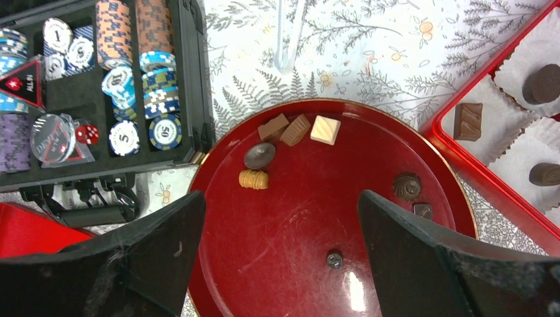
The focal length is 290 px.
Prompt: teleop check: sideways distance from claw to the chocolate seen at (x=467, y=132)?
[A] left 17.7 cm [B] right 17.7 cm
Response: B

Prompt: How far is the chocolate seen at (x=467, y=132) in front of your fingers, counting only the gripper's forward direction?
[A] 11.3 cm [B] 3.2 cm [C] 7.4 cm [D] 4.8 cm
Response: A

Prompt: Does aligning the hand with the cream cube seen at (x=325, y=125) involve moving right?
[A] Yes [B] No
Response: A

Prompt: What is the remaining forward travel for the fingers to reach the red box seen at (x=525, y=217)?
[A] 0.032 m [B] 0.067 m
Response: A

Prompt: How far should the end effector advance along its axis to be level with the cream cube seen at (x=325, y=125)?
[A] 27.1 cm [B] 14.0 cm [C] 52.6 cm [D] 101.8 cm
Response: B

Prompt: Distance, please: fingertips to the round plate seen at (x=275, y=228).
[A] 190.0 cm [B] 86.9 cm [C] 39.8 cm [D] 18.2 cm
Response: D

